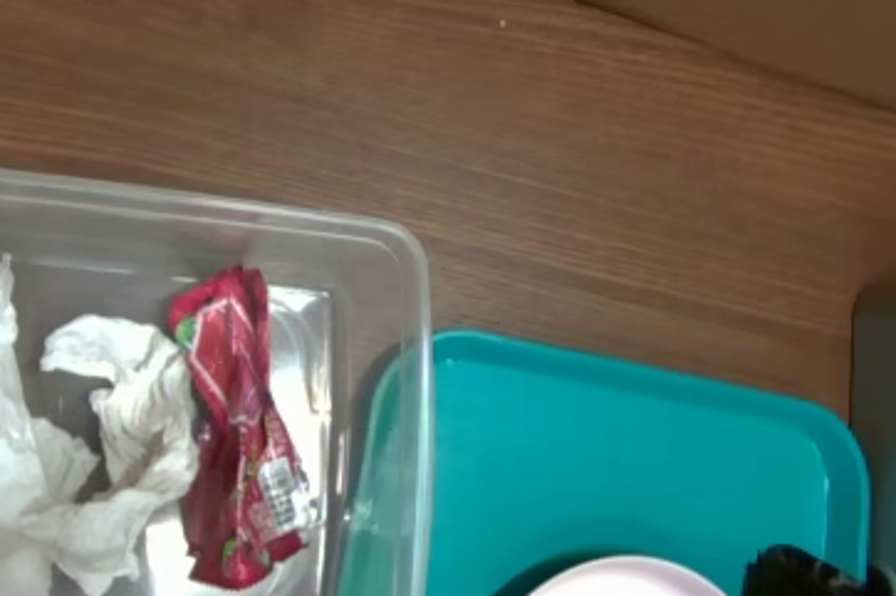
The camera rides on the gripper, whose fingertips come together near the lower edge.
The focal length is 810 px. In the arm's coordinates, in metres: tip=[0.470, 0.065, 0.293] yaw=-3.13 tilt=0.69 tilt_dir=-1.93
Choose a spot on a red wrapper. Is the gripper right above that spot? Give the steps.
Red wrapper: at (248, 500)
Going straight down, the gripper lands at: (189, 475)
Error right in the picture ≈ 0.026 m
Error up in the picture ≈ -0.011 m
Picture right, in the arm's axes = (cos(yaw), sin(yaw)) = (cos(-3.13), sin(-3.13)) = (-1.000, -0.012)
Picture up, in the arm's axes = (-sin(yaw), cos(yaw)) = (0.012, -1.000)
Move = error right * picture right + error up * picture up = 0.026 * (-1.000, -0.012) + (-0.011) * (0.012, -1.000) = (-0.026, 0.011) m
New position = tip + move = (0.470, 0.065) + (-0.026, 0.011) = (0.444, 0.076) m
Distance to move = sqrt((-0.026)^2 + 0.011^2) = 0.028 m
Lined up (within 0.02 m)? 0.028 >= 0.02, so no
